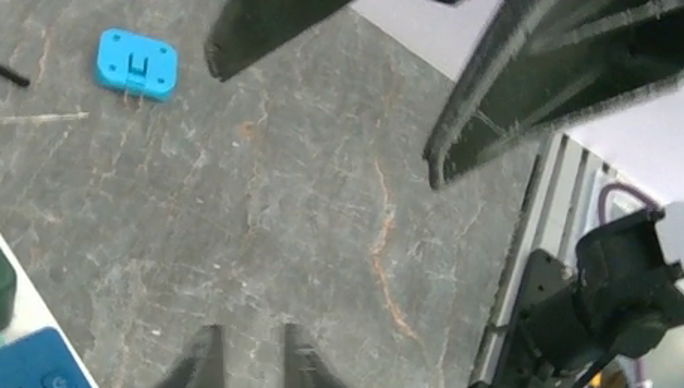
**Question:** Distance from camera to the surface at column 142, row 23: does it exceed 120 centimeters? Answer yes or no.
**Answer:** no

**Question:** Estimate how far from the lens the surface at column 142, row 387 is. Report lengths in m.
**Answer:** 0.390

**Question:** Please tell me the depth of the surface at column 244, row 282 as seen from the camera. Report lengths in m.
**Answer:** 0.474

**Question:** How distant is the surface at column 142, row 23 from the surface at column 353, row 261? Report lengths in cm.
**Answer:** 28.4

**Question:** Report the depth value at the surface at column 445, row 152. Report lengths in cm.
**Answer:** 15.6

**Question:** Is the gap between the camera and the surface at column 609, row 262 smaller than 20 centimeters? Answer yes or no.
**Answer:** no

